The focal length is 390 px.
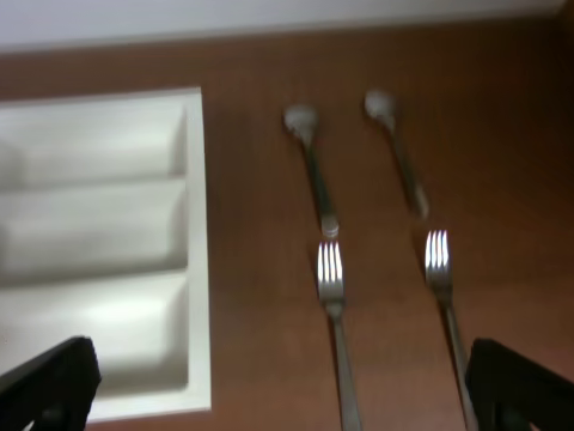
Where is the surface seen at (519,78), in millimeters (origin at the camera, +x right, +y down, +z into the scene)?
(315, -186, 529)

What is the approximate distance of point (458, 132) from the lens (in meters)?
0.48

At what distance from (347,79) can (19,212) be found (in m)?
0.42

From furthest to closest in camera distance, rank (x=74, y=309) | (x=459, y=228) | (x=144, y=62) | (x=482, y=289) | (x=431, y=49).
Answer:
(x=431, y=49) → (x=144, y=62) → (x=459, y=228) → (x=482, y=289) → (x=74, y=309)

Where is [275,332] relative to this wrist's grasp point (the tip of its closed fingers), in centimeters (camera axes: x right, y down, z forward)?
(-0.9, 7.7, 27.7)

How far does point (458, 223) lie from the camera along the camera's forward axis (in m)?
0.43

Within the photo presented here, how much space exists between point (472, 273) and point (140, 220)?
0.35 metres

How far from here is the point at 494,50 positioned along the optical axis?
21.68 inches

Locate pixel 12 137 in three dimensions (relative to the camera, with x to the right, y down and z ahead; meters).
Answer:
(-0.320, -0.091, 0.440)

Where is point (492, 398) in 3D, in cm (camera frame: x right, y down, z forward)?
(4.4, 3.9, 8.5)

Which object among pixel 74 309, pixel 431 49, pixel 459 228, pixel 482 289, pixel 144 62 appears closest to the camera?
pixel 74 309

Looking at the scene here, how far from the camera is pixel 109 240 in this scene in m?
0.40

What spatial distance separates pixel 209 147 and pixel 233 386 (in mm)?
263

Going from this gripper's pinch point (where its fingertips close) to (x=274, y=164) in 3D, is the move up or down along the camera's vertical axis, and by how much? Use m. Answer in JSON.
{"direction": "up", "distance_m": 0.094}

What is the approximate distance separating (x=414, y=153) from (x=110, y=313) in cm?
37.6

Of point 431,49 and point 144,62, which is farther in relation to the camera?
point 431,49

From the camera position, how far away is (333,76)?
517 mm

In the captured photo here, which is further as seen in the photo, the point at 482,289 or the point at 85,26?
the point at 85,26

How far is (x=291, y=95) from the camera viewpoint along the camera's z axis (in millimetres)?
500

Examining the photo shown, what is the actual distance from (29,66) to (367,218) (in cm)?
48.3

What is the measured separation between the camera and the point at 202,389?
0.980ft

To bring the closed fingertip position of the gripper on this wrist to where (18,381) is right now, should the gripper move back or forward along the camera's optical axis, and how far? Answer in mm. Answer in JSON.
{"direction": "back", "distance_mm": 27}

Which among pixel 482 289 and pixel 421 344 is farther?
pixel 482 289

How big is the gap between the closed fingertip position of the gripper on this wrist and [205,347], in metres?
0.24

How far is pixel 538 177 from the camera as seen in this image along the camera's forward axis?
0.46 meters

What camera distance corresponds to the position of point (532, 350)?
0.38 metres

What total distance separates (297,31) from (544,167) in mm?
367
